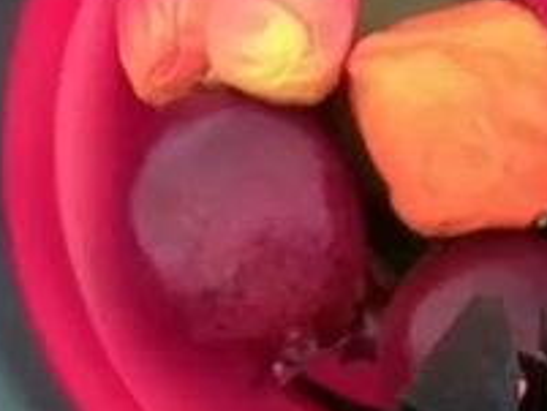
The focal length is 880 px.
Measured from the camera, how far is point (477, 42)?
143 millimetres

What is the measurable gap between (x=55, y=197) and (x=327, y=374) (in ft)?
0.193

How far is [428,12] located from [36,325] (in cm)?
8.7

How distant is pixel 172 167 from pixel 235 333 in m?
0.030

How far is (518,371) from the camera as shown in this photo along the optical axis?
3.31 inches

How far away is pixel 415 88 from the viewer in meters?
0.143

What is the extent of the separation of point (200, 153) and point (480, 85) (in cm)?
4.8

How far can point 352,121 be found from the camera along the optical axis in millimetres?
157

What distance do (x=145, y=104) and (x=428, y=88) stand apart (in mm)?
60

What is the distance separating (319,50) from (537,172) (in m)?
0.043

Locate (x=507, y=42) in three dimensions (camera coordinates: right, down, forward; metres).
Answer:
(0.039, -0.027, 0.143)

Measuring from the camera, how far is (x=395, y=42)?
14.6cm

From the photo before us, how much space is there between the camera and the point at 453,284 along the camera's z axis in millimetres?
148

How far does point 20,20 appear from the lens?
171mm

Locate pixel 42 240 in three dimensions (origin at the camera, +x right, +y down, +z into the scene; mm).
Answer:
(-38, 6, 159)

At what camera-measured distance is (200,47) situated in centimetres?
16.2

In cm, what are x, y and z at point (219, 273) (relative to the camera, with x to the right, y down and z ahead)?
(-0.8, 1.1, 14.8)

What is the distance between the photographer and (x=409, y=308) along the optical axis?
0.152 metres
